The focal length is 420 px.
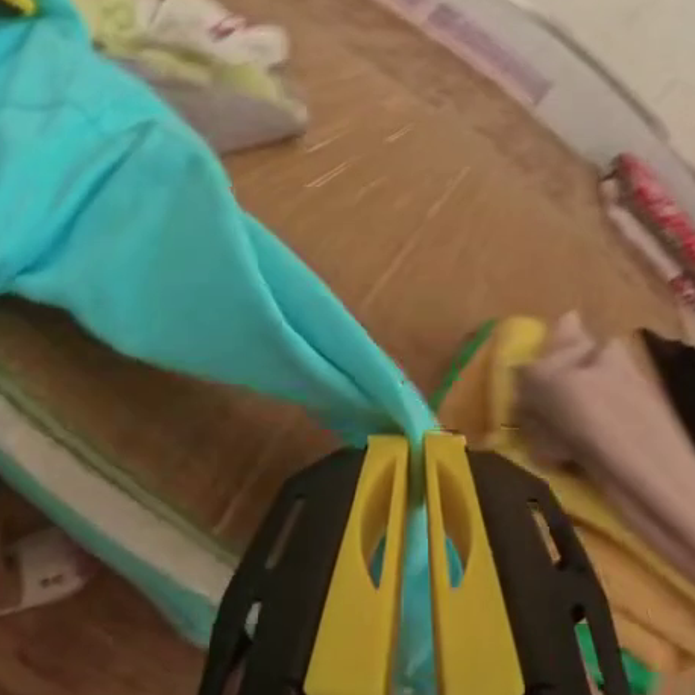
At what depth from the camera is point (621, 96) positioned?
1.624 metres

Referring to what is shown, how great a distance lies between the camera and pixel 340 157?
67.4 centimetres

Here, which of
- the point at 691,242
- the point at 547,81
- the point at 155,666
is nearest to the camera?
the point at 155,666

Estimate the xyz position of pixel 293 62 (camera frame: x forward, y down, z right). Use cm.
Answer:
(84.0, -62.3, -13.2)

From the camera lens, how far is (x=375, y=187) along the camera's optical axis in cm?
66.7

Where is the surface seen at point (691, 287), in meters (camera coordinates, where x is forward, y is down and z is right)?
(1.425, -0.329, 1.413)

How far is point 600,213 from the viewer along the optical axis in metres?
1.385

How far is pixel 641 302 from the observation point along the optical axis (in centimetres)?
108.3

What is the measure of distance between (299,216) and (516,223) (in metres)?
0.547

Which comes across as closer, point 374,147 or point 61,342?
point 61,342

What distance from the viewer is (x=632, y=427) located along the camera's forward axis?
0.231m

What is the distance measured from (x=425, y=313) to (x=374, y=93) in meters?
0.680

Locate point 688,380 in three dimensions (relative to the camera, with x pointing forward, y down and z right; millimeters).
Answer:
(792, 39, 792)

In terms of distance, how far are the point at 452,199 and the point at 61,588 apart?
103.0 centimetres

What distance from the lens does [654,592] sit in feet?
0.743

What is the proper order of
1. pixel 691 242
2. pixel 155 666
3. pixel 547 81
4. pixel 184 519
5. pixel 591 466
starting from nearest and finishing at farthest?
1. pixel 591 466
2. pixel 184 519
3. pixel 155 666
4. pixel 691 242
5. pixel 547 81

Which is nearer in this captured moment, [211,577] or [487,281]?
[211,577]

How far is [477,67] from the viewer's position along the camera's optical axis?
1.777 metres

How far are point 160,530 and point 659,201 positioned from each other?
1.878m

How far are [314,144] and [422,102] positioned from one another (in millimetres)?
567

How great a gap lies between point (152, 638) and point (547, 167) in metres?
1.725

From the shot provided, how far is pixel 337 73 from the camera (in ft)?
2.979
